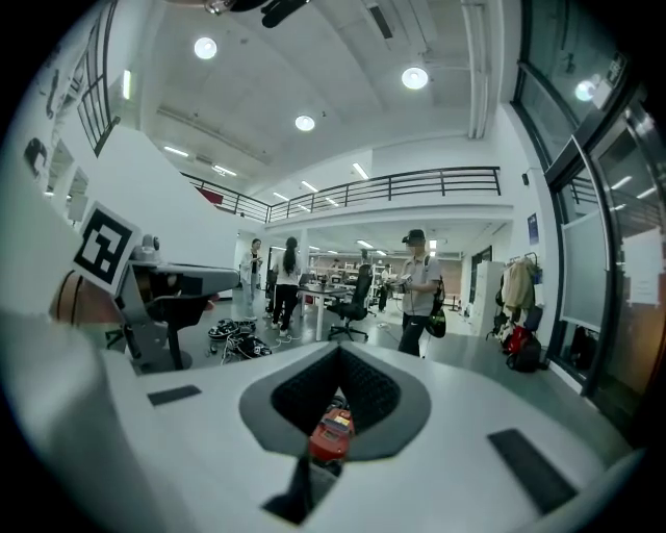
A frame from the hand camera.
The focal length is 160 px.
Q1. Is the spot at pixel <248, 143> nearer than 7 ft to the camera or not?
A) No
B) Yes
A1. A

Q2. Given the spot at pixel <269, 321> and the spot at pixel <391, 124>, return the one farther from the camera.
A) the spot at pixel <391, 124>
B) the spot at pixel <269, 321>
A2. A

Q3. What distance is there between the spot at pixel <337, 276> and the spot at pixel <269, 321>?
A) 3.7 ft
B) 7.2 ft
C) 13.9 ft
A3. B

